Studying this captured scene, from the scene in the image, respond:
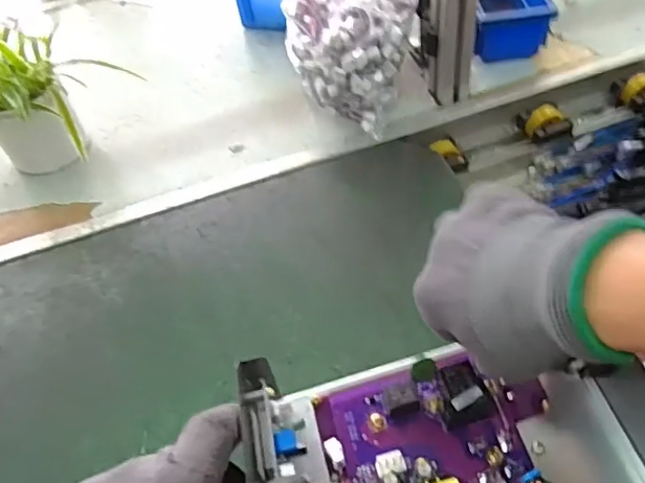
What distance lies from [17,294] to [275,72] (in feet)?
1.369

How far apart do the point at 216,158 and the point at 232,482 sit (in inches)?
19.03

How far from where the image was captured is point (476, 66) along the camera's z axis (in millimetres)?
760

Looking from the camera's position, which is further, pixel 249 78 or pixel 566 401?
pixel 249 78

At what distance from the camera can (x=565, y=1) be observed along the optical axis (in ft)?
2.730

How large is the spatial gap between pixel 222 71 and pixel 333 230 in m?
0.325

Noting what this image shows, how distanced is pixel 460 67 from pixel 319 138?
0.187 meters

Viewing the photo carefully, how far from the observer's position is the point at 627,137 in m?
0.702

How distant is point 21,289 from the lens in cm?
63.4

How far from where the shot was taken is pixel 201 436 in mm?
282

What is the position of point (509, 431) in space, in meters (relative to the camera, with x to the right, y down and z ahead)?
(0.107, 0.108, 0.340)

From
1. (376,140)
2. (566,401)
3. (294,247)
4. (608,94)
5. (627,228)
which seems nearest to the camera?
(627,228)

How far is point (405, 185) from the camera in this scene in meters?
0.656

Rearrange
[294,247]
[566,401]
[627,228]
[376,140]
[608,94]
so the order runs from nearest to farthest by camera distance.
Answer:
[627,228] < [566,401] < [294,247] < [376,140] < [608,94]

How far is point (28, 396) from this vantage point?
1.860 ft

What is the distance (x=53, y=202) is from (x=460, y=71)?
49.3 cm

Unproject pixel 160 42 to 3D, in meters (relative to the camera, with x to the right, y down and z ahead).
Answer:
(-0.233, -0.289, 0.870)

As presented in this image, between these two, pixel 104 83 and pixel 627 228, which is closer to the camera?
pixel 627 228

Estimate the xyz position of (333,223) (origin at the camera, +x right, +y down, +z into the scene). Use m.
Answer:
(0.012, -0.020, 0.636)

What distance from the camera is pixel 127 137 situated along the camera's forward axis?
0.760 meters

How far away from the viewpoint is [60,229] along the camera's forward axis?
2.244 feet

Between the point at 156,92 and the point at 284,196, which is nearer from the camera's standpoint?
the point at 284,196

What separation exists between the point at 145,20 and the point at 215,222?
17.40 inches
